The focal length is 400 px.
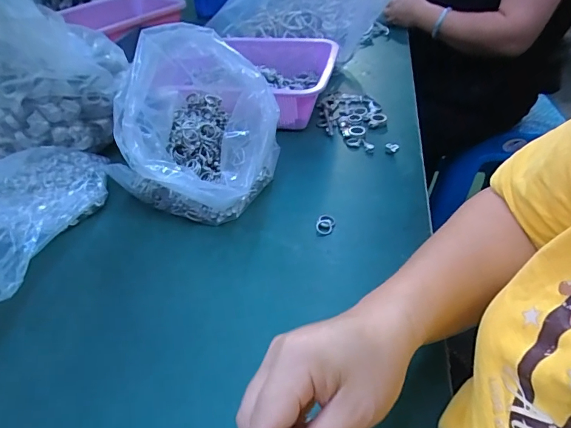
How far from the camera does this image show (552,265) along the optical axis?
21.6 cm

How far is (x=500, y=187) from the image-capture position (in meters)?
0.318

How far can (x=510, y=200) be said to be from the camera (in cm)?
30.6

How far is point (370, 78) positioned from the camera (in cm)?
73.1

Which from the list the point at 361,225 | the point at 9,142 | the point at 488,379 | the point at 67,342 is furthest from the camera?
the point at 9,142

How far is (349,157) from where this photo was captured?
0.580 metres

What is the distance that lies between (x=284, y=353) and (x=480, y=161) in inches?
37.95

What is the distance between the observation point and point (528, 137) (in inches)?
39.93

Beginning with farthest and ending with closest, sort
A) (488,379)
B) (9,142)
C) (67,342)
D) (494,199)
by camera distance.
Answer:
(9,142)
(67,342)
(494,199)
(488,379)

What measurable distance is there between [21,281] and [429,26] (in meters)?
0.850

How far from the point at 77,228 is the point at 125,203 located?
69 mm

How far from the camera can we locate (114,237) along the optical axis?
486 mm

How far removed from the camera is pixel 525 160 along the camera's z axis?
0.310m

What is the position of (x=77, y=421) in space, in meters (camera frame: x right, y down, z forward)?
(-0.165, 0.165, 0.309)

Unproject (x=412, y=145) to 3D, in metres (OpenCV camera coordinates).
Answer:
(0.184, -0.100, 0.584)

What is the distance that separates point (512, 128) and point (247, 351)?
940mm

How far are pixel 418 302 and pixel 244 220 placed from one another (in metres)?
0.275

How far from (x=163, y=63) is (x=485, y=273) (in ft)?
1.417

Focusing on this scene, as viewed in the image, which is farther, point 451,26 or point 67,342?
point 451,26

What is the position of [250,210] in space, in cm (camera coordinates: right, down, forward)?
(-4.4, -0.5, 50.3)

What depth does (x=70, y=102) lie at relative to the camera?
1.719 feet

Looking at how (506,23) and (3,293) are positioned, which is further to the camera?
(506,23)

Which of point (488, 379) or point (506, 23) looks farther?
point (506, 23)
